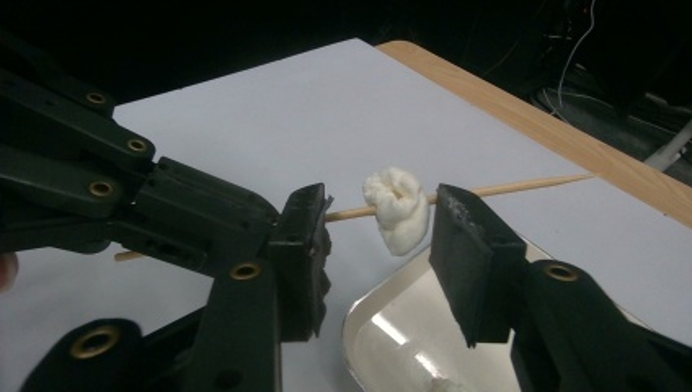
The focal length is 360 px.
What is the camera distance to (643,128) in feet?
5.030

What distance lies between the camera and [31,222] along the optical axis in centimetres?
10.0

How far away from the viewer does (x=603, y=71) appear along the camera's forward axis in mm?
1505

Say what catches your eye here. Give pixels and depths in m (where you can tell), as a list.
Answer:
- marshmallow (397, 209): 0.104 m
- skewer (523, 187)

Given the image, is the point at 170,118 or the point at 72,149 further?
the point at 170,118

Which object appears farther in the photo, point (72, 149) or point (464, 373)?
point (464, 373)

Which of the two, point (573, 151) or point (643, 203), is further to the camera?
point (573, 151)

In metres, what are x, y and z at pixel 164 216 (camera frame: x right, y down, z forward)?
(-0.062, 0.007, 0.120)

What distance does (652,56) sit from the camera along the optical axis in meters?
1.272

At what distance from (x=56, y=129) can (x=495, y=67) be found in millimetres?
1579

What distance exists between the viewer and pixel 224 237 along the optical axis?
0.104 meters

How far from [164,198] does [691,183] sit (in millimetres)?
1804

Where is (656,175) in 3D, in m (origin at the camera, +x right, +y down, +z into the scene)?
(0.322, -0.021, 0.364)

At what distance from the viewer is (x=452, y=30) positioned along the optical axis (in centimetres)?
143.0

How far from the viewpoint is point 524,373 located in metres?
0.066

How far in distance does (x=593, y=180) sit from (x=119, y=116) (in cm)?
44.8

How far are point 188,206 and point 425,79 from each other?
37.1cm

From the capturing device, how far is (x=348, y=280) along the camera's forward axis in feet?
0.771
